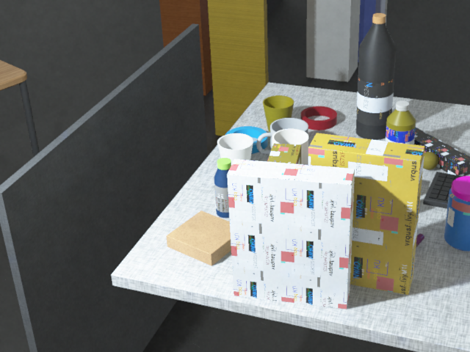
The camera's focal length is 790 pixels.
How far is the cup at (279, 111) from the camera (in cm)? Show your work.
True size ≈ 6.9 cm
Edge pixels: (265, 114), (292, 109)
Size in pixels = √((292 − 265)² + (114 − 109)²) = 27 px
Depth = focal length × true size / size in pixels = 790 × 6.9 / 27 = 201.9 cm
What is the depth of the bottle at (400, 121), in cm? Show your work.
True size ≈ 6.4 cm
Edge pixels: (387, 120), (415, 123)
Size in pixels = √((415 − 387)² + (123 − 120)²) = 28 px
Depth = focal length × true size / size in pixels = 790 × 6.4 / 28 = 180.6 cm
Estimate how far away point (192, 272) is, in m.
1.555
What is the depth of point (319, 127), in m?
2.046
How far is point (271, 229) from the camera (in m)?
1.389
